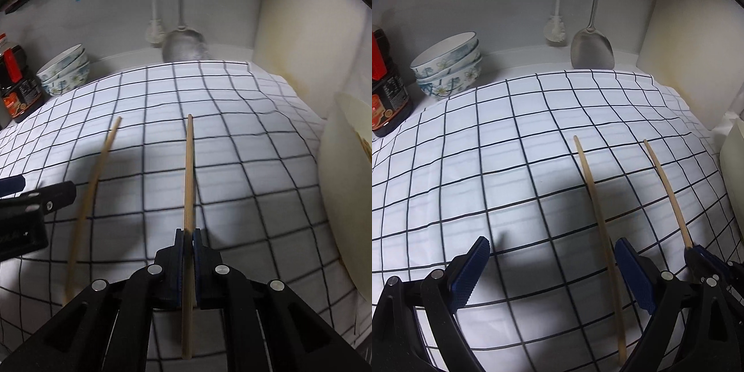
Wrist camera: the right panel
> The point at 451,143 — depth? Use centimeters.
18.0 cm.
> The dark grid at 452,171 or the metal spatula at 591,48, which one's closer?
Going with the dark grid.
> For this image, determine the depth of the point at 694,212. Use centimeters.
About 16.1 cm.
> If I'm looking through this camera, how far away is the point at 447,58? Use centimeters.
Maybe 15.2 cm.
